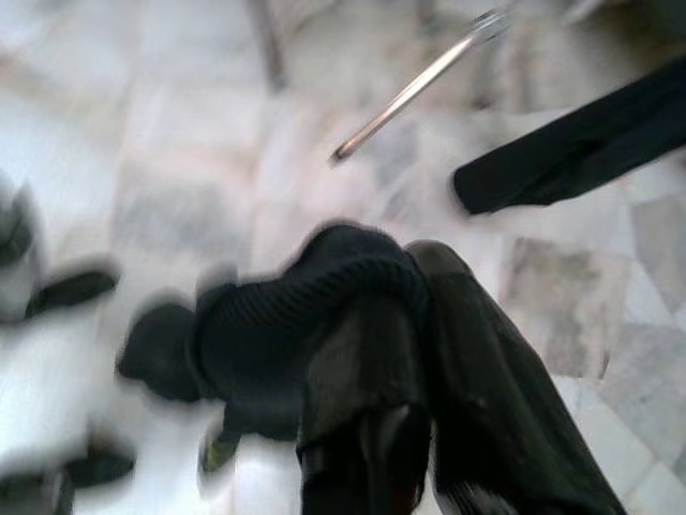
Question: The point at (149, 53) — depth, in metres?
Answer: Roughly 0.893 m

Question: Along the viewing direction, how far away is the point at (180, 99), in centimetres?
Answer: Roughly 88.3 cm

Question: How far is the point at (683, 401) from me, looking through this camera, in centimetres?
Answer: Roughly 101.7 cm

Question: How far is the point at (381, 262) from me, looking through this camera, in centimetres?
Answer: Roughly 6.9 cm

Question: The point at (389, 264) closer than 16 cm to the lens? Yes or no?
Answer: Yes

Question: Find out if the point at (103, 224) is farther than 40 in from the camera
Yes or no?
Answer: No

